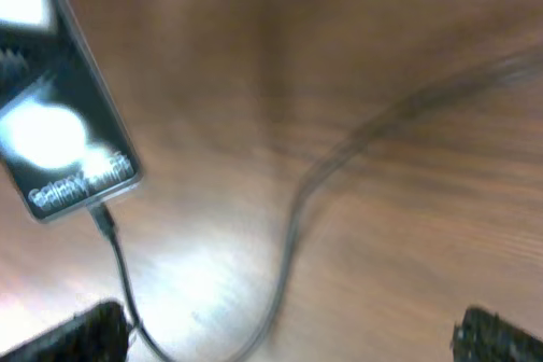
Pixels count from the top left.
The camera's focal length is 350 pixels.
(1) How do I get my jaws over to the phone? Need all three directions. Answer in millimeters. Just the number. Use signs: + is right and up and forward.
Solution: [-137, 21, 121]
